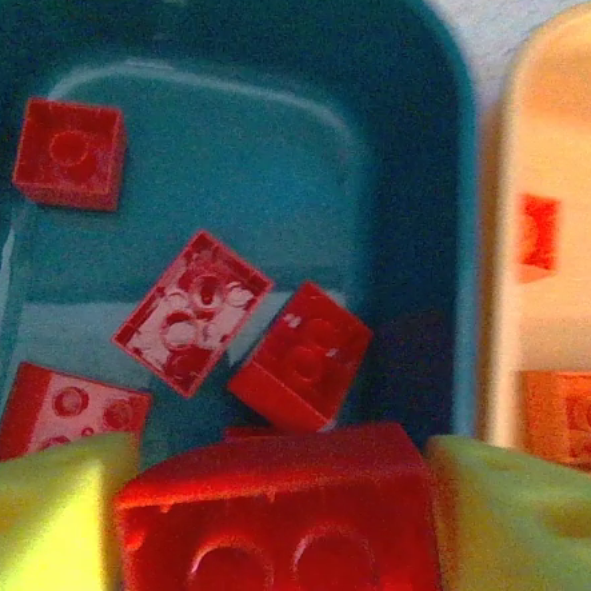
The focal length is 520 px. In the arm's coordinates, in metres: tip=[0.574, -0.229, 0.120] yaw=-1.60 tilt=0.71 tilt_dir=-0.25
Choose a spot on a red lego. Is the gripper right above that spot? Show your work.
Red lego: pixel (274, 504)
Where the gripper would land: (280, 460)
Offset right in the image ≈ -0.004 m
Offset up in the image ≈ -0.004 m
Image right, in the arm's axes = (cos(yaw), sin(yaw)) = (cos(-1.60), sin(-1.60)) = (-0.029, -1.000)
Image up, in the arm's axes = (-sin(yaw), cos(yaw)) = (1.000, -0.029)
Move = offset right * image right + offset up * image up = -0.004 * (-0.029, -1.000) + (-0.004) * (1.000, -0.029) = (-0.004, 0.004) m
Target = tip + move = (0.574, -0.229) + (-0.004, 0.004) = (0.570, -0.225) m
Distance to move = sqrt((-0.004)^2 + 0.004^2) = 0.006 m
Lined up (within 0.02 m)? 0.006 < 0.02, so yes
